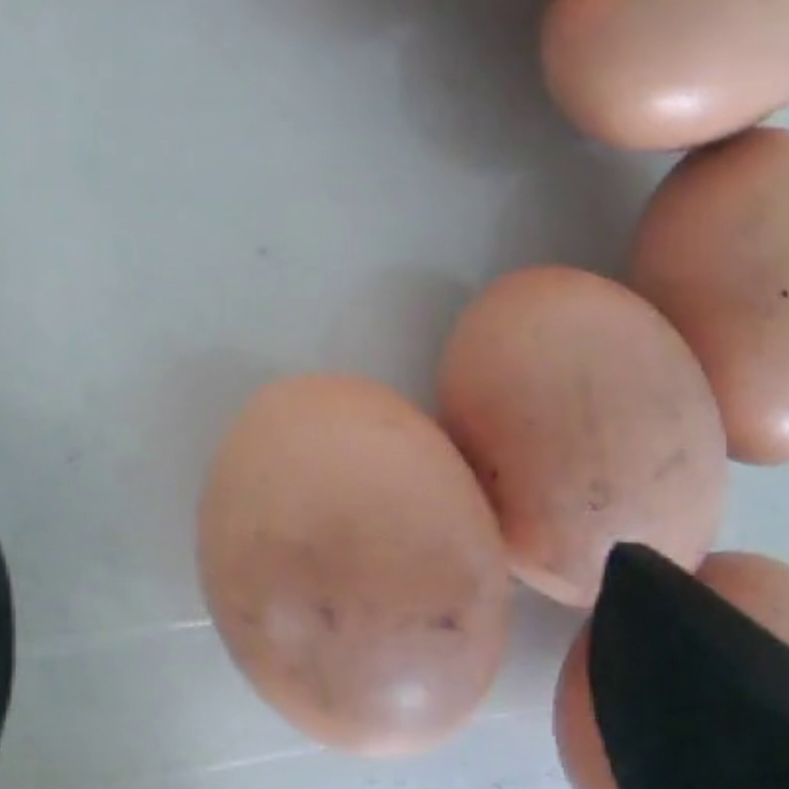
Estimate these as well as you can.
approach-axis distance from the gripper tips to the brown egg near (686, 28): 0.04 m
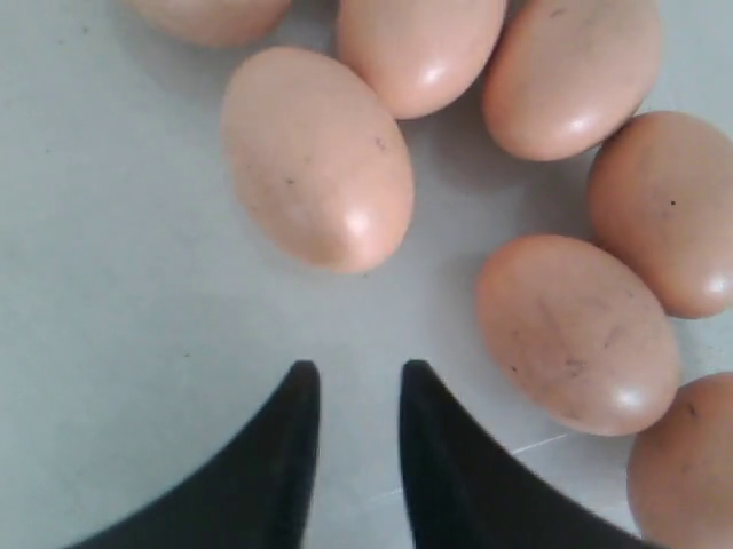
approach-axis distance from the gripper tips to the neighbour egg near (318, 154): 0.02 m
